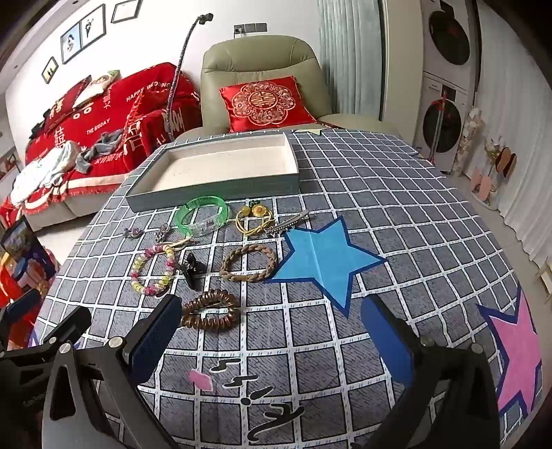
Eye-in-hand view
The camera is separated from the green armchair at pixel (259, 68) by 98cm.
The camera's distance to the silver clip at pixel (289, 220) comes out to 27cm.
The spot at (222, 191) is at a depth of 30cm.
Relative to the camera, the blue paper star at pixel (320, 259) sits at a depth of 22cm.
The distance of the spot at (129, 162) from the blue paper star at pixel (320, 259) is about 105cm.
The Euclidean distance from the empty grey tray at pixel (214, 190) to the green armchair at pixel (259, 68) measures 115cm.
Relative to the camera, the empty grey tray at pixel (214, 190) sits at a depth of 30cm.
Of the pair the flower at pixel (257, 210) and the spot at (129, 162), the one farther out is the spot at (129, 162).
